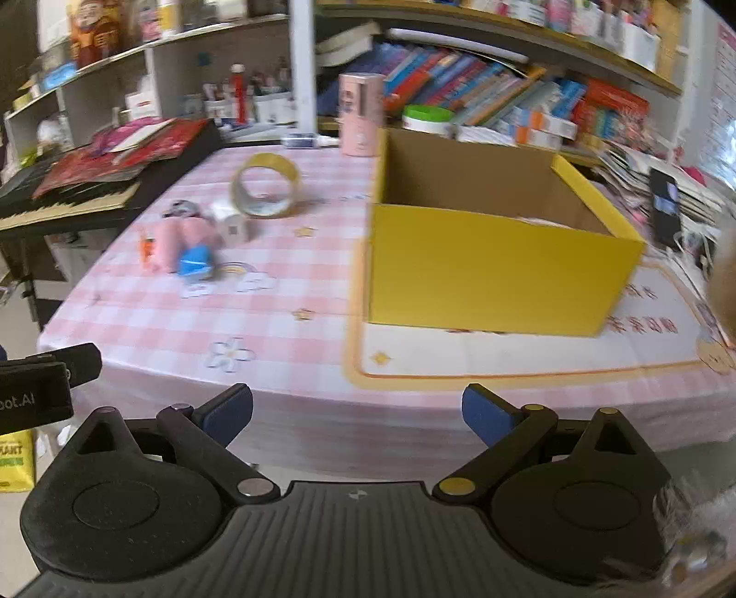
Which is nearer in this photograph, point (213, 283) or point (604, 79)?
point (213, 283)

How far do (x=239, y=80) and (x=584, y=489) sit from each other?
2.611 ft

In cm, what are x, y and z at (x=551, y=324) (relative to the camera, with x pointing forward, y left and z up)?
(28.5, -18.4, -1.8)

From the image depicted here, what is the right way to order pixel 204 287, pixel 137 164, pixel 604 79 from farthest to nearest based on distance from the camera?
pixel 604 79 > pixel 137 164 > pixel 204 287

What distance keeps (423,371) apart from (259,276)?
0.196 metres

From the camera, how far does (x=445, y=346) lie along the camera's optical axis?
0.289 meters

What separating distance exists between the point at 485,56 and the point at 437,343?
68.2cm

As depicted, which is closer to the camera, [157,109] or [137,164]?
[137,164]

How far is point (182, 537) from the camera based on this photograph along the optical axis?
40mm

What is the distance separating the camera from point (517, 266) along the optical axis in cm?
24.4

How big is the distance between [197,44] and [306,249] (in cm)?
90.0

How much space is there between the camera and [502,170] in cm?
39.1

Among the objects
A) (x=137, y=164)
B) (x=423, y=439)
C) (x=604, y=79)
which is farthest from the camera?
(x=604, y=79)

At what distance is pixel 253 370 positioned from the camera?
0.881 ft

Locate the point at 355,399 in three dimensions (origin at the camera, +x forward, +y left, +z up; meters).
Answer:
(0.252, -0.001, -0.071)

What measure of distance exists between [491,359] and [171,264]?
0.345m

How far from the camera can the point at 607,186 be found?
0.619 metres

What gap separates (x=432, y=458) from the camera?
0.281m

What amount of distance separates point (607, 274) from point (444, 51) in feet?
2.086

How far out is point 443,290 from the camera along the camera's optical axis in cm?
27.0

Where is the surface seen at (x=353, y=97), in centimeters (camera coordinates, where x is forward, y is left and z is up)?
(53.9, 0.2, 37.4)

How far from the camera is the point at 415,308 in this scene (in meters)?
0.288
